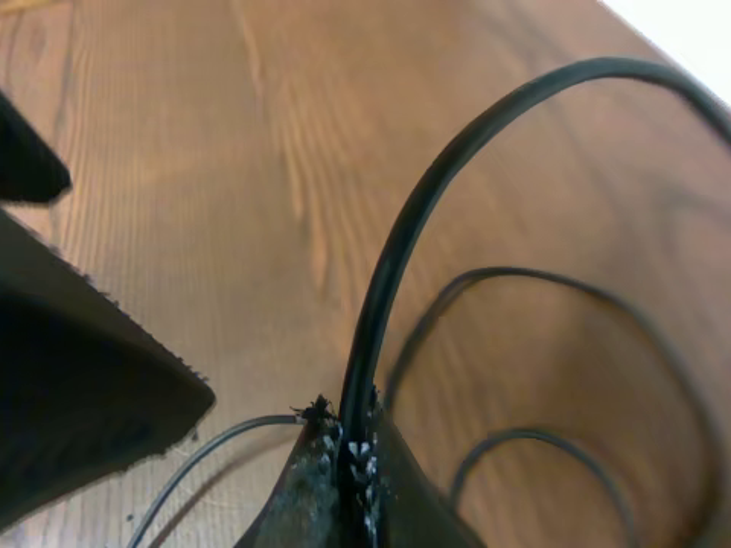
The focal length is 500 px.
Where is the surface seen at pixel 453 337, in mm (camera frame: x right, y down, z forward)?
(53, 39, 306)

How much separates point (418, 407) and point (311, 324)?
84 mm

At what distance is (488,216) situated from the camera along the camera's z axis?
14.01 inches

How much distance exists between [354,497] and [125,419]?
0.04 metres

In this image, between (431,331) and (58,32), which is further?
(58,32)

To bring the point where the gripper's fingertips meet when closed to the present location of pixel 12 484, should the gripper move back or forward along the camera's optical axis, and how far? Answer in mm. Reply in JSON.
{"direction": "back", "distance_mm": 19}

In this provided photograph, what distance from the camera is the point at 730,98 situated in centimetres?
39.7

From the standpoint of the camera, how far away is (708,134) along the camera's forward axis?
38.6 centimetres

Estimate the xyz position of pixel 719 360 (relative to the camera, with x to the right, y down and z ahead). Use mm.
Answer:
(199, 49, 289)

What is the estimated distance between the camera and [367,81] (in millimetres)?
451

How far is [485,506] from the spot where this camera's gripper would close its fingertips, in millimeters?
191

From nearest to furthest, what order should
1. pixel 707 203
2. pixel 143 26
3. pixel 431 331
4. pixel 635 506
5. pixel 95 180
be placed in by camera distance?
pixel 635 506, pixel 431 331, pixel 707 203, pixel 95 180, pixel 143 26

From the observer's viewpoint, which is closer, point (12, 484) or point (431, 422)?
point (12, 484)

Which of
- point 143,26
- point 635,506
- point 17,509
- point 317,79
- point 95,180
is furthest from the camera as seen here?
point 143,26

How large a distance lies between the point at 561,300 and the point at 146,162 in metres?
0.34

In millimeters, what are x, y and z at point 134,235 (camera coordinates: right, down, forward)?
(-177, -30, 368)

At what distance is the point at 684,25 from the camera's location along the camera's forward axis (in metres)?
0.42

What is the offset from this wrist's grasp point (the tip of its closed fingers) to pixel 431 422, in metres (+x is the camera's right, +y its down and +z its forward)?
(0.042, 0.048, 0.183)

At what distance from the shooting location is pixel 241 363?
0.30 m

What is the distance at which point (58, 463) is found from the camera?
0.267 feet

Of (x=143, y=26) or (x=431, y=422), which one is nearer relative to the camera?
(x=431, y=422)

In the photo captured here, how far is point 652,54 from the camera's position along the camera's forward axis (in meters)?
0.44

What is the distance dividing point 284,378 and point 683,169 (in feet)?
1.05

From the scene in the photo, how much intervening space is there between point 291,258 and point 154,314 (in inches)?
3.97

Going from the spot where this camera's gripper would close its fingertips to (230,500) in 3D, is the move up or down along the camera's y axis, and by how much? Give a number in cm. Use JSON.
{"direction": "down", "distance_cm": 8.7}

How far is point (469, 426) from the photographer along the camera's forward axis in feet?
0.91

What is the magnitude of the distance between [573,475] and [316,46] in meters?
0.43
